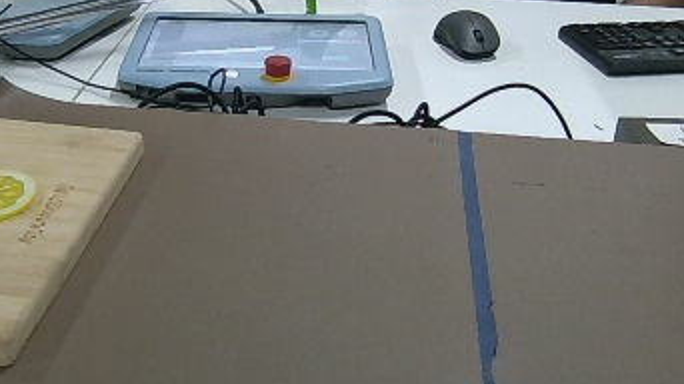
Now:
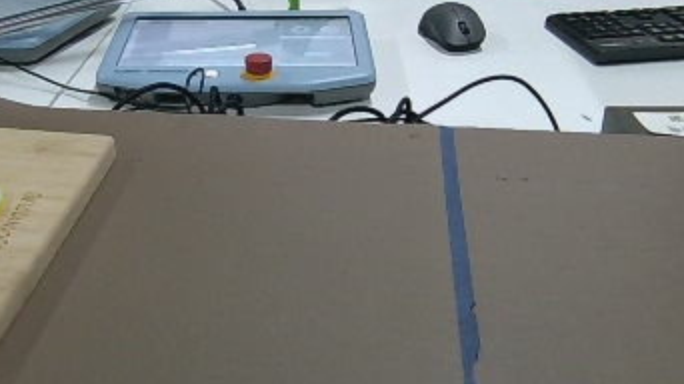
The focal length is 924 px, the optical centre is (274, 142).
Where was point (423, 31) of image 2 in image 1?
[438, 38]
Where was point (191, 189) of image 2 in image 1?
[216, 185]
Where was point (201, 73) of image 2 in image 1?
[222, 73]
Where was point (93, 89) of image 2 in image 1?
[114, 86]
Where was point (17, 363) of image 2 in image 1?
[53, 346]
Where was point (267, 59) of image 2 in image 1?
[286, 61]
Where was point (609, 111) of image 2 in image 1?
[621, 121]
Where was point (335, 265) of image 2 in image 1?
[357, 262]
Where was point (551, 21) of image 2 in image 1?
[564, 31]
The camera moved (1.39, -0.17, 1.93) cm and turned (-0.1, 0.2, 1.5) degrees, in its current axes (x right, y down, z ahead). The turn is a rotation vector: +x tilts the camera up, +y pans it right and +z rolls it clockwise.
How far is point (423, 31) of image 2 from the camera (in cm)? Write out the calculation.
Match in image 1: (438, 38)
Lens distortion: small
With the camera's turn undone = (438, 38) rotated by (0.1, -0.2, -1.5) degrees = (432, 32)
Parallax in x = 432 - 423 = 9 px, too small to triangulate
Depth: about 116.3 cm
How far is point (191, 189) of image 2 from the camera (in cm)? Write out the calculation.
Match in image 1: (216, 185)
Lens distortion: small
With the camera's turn undone = (216, 185) rotated by (0.1, -0.2, -1.5) degrees = (214, 185)
Parallax in x = 214 - 191 = 23 px
Pixels from centre = 214 - 274 = -60 px
Depth = (focal length * move right - pixels from centre * move ahead) / parallax = (924 * 1.39 - (-60) * 1.93) / 23 = (1284.36 - (-115.8)) / 23 = 1400.16 / 23 = 60.9 cm
